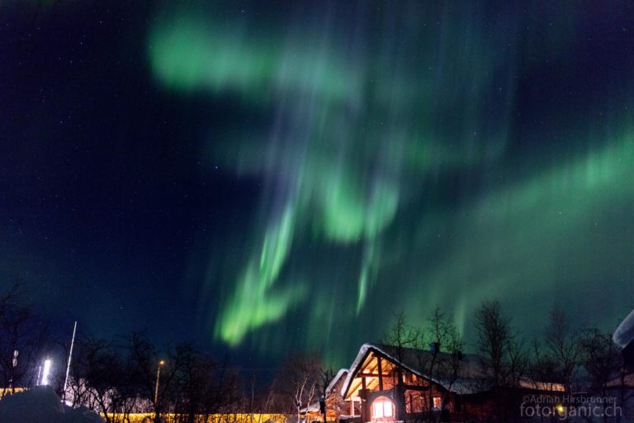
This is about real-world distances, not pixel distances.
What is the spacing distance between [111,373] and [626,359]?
128 feet

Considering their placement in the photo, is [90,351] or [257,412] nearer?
[90,351]

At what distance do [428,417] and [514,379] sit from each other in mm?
8655

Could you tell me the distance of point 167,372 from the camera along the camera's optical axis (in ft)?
138

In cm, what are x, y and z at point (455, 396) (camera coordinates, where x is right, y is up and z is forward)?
(1067, -1424, 3684)

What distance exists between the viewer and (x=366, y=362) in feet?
149

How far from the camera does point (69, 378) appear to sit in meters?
53.7

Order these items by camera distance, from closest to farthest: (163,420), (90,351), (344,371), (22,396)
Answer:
(22,396)
(163,420)
(90,351)
(344,371)

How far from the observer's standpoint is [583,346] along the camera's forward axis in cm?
4281

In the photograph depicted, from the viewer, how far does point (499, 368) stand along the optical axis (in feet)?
131

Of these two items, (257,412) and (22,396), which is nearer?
(22,396)

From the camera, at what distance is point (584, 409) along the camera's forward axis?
32.6m

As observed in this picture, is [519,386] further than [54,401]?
Yes

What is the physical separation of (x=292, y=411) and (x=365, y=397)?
1120 inches

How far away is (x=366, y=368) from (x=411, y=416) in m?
8.73

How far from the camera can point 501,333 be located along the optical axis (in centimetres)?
4603

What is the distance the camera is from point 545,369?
160 ft

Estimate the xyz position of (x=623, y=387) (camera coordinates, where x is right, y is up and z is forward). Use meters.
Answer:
(21.82, -12.54, 33.97)

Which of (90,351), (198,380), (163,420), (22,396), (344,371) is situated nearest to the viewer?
(22,396)

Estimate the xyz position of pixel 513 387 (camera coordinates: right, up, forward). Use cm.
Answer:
(1514, -1349, 3672)

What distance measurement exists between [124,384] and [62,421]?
74.1 ft

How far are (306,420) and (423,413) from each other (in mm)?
18823

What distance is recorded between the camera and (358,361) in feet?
148
